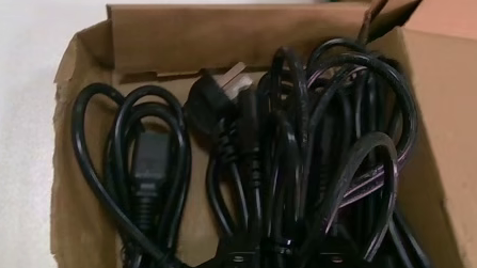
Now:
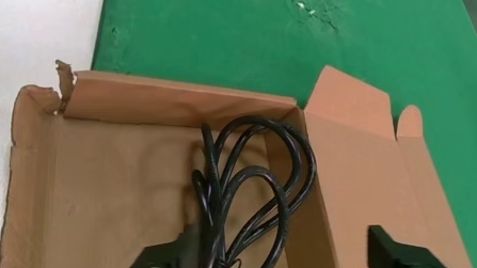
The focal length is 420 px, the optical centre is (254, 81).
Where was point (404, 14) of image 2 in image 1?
out of view
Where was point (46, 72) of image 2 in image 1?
out of view
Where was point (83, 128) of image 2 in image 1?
out of view
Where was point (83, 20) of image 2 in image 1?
out of view
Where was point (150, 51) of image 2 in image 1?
out of view
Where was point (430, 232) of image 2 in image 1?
out of view
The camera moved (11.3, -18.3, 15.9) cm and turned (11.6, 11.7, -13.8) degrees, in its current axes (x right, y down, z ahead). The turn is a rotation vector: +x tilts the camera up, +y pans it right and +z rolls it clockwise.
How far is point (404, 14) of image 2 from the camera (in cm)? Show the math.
In image 1: out of view, so can't triangulate
Estimated depth ≈ 62.7 cm
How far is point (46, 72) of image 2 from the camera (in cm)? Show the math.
In image 1: out of view, so can't triangulate
Estimated depth ≈ 31.4 cm
